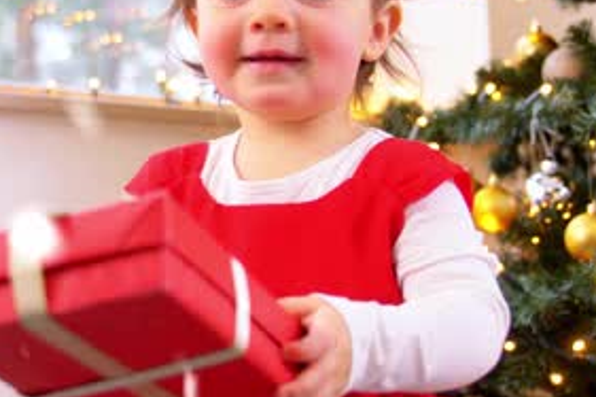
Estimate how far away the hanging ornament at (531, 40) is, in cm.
191.5
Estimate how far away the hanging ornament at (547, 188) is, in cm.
164.7
